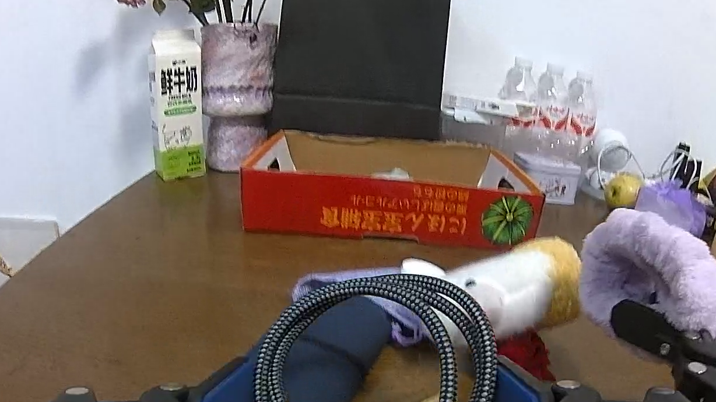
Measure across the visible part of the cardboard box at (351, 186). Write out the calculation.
Real size ~ 32.2 cm
Edge pixels: (241, 178), (543, 200)
Size in pixels = sqrt((543 - 241)**2 + (200 - 178)**2) = 303 px
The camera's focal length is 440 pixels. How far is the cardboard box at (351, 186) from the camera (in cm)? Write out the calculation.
Depth = focal length * real size / size in pixels = 440 * 32.2 / 303 = 46.8 cm
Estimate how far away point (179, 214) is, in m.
0.501
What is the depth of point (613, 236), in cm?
17.2
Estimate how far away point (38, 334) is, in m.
0.268
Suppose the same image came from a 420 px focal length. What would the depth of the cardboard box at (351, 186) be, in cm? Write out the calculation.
Depth = focal length * real size / size in pixels = 420 * 32.2 / 303 = 44.6 cm
